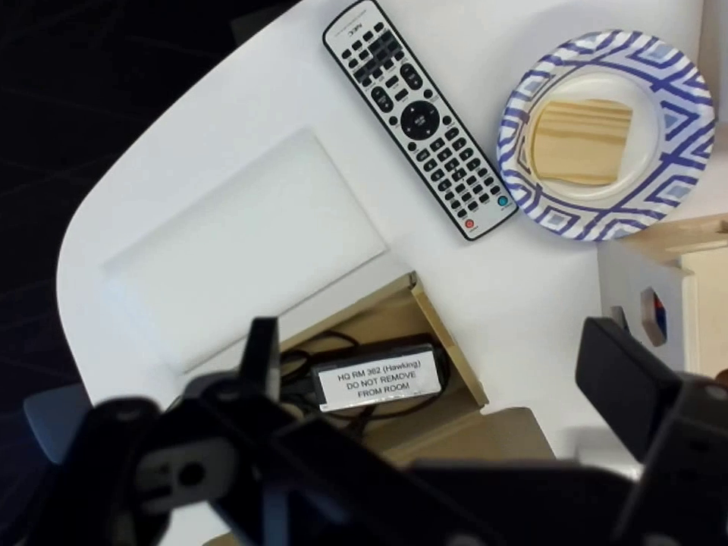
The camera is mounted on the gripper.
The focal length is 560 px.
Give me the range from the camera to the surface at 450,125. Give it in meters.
0.443 metres
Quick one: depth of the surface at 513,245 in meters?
0.480 metres
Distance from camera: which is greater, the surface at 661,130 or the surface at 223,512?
the surface at 661,130
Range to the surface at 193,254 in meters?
0.493 metres
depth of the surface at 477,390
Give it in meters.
0.470 metres
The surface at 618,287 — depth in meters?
0.442 metres
